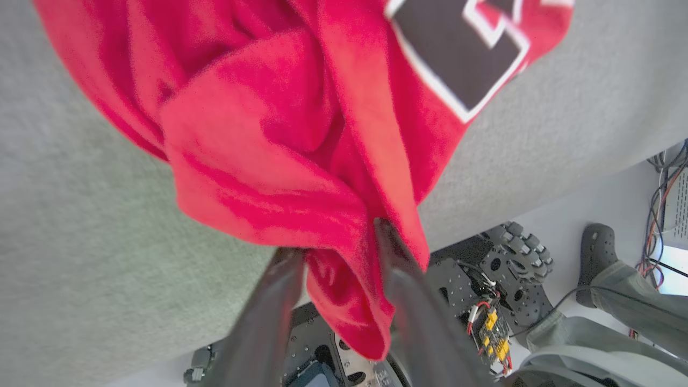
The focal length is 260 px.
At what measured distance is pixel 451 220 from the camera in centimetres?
17.0

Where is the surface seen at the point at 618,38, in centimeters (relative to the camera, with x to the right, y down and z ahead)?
(20.1, -10.7, 17.9)

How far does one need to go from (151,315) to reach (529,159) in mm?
238

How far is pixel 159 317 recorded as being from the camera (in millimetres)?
124

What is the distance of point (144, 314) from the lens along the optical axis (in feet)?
0.398

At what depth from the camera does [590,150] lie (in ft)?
0.653

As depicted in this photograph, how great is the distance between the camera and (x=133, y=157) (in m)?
0.104

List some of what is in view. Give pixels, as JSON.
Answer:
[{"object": "garment", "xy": [258, 162]}]

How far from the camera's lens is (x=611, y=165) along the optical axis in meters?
0.218

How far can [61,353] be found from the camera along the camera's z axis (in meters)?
0.113

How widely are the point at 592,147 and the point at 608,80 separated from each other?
0.050 metres

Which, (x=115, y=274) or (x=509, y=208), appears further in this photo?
(x=509, y=208)

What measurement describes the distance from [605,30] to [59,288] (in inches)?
13.63

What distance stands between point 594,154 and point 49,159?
13.01 inches

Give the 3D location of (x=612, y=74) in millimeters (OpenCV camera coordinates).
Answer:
(201, -82, 185)

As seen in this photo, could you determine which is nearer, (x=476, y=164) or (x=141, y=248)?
(x=141, y=248)

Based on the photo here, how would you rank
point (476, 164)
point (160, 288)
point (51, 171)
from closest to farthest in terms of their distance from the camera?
point (51, 171) < point (160, 288) < point (476, 164)

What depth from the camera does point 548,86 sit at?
0.542 feet
